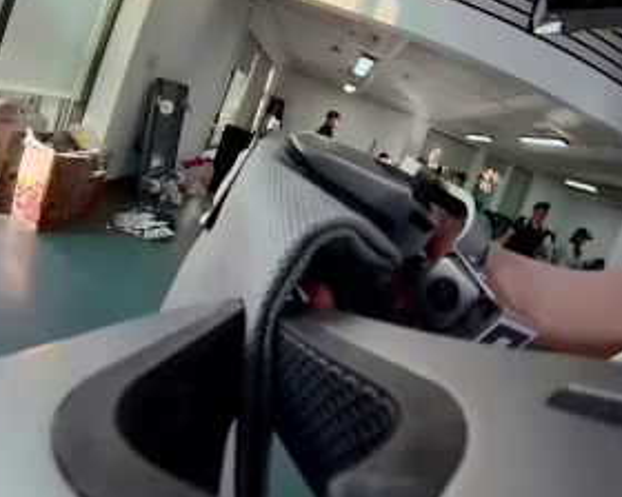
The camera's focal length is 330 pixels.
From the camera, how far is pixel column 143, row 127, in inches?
99.9 in

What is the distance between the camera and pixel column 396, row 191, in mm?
196 mm

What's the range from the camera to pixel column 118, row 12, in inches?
67.9 in

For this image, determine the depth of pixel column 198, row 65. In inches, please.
117.3 in

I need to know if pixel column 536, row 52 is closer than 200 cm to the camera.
No

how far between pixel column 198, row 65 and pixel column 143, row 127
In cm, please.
102.7 cm

